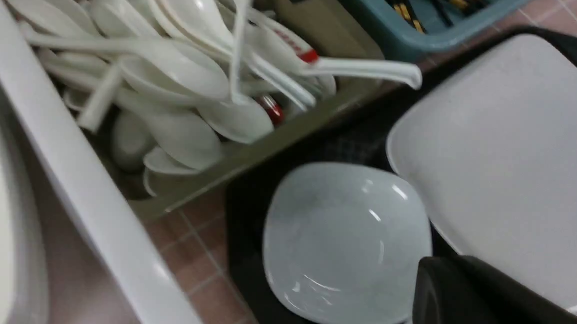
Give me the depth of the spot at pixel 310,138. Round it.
15 inches
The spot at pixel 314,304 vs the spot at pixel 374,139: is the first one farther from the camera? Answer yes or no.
No
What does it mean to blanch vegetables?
Boil briefly, then chill quickly
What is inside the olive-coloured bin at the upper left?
A pile of mostly white spoons is in the bin.
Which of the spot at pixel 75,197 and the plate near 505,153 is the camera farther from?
The plate near 505,153
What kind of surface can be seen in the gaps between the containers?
Reddish-brown tiles
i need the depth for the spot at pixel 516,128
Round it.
17 inches
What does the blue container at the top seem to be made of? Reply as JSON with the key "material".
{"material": "plastic"}
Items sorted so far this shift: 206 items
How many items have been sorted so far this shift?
206 items
